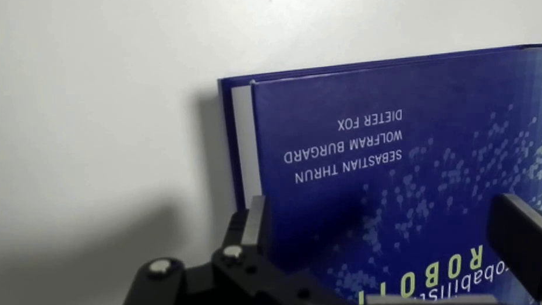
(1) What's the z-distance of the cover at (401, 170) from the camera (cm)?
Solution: 19.3 cm
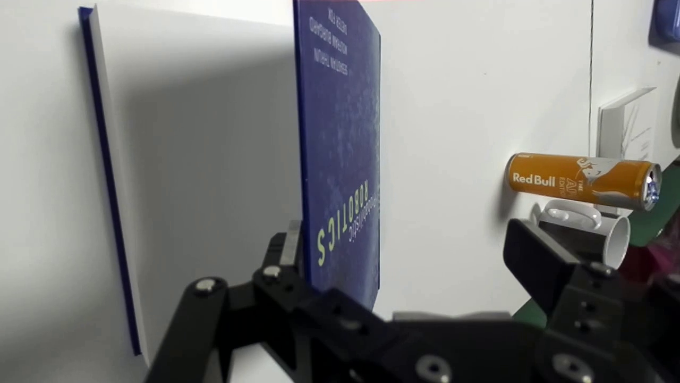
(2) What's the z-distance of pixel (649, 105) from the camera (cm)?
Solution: 71.8 cm
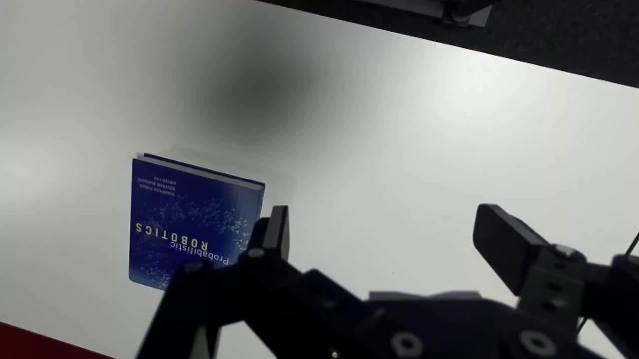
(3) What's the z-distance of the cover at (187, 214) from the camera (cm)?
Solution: 54.5 cm
